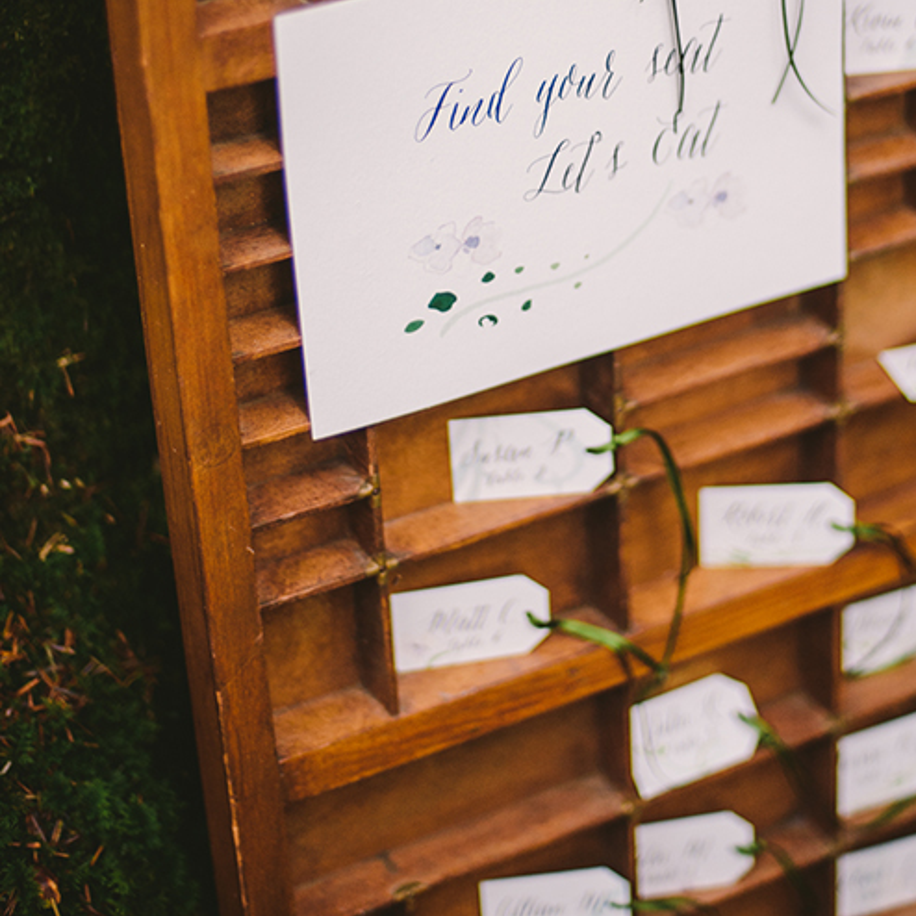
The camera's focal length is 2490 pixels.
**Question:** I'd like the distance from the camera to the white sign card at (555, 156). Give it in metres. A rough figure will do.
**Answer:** Estimated at 0.95 metres.

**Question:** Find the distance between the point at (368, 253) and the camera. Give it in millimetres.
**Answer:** Roughly 923 millimetres from the viewpoint.

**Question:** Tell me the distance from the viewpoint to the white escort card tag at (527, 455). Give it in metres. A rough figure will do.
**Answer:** Depth: 1.00 metres.

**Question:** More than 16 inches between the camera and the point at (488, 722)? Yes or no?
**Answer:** yes

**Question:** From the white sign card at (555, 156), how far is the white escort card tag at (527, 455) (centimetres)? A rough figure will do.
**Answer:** That's roughly 13 centimetres.

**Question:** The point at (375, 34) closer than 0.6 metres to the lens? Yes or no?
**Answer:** no

